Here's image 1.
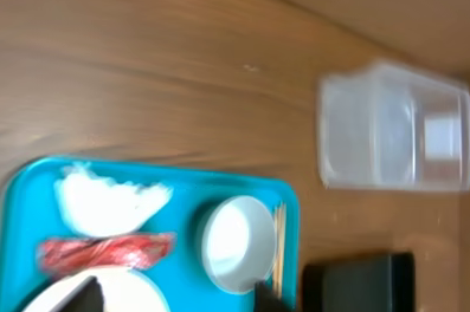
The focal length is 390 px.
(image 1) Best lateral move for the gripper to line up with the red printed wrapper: left.
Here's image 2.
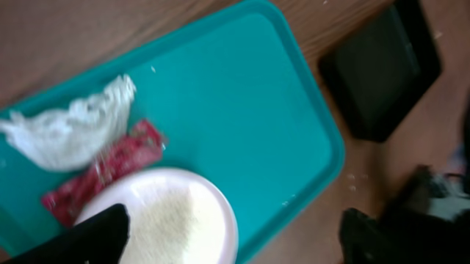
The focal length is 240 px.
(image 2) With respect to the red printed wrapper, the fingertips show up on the right side of the frame.
